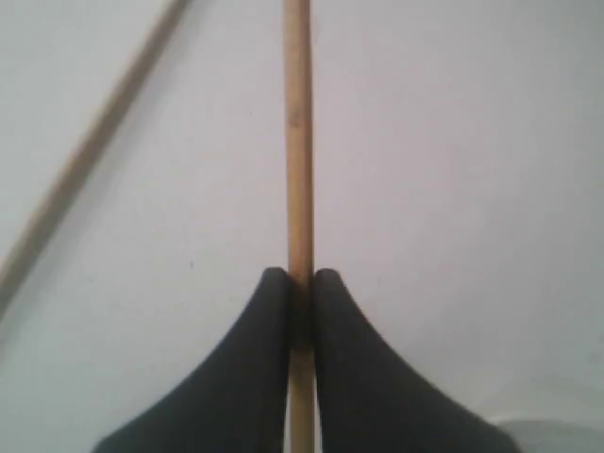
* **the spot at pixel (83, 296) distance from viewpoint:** 21.4 cm.
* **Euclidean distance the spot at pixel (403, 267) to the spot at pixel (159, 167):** 12.3 cm.
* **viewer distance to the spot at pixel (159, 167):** 21.3 cm.
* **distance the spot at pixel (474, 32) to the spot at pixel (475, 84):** 2.3 cm.
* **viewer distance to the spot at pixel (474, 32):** 21.6 cm.
